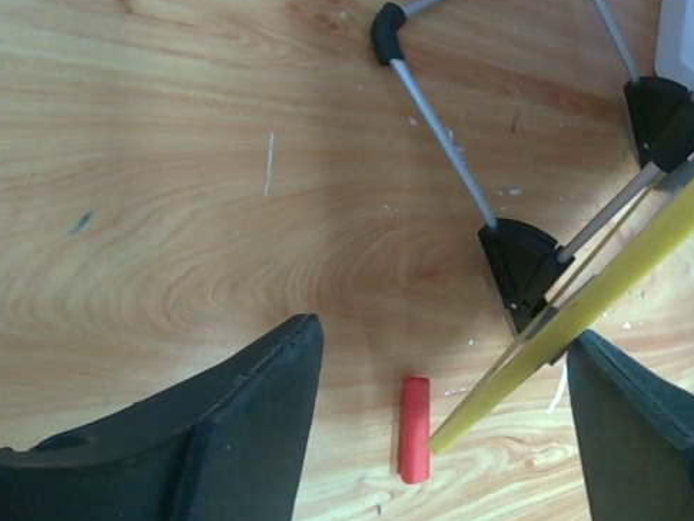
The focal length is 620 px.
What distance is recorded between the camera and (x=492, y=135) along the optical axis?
291 mm

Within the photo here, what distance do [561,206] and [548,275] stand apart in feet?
0.277

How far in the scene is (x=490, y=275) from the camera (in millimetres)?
289

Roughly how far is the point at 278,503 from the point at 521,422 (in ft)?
0.678

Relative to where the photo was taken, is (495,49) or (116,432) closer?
(116,432)

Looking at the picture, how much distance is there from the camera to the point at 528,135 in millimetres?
306

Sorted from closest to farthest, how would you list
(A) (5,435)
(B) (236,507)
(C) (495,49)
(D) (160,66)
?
1. (B) (236,507)
2. (A) (5,435)
3. (D) (160,66)
4. (C) (495,49)

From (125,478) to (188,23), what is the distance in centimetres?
18.0

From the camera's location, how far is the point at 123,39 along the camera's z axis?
0.659 feet

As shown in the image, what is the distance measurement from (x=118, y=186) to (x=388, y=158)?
0.105 metres

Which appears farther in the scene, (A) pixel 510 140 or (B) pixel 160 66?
(A) pixel 510 140

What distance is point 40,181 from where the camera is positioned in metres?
0.189

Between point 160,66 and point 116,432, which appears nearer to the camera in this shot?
point 116,432

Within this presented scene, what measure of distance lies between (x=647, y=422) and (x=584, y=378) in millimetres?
41

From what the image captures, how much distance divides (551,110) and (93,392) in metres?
0.250

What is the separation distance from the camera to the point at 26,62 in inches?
7.37

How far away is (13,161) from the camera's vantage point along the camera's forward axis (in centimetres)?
18.5

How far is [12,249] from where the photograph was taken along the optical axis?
184 mm

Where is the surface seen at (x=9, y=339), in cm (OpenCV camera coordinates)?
(-9.1, 2.2, 18.4)

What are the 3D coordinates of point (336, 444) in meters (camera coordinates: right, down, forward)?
(-0.003, 0.070, 0.240)

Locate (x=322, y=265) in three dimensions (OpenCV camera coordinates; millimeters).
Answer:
(-8, 2, 238)

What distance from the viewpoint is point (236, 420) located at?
9.6 centimetres

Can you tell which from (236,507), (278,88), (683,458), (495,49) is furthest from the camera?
(495,49)
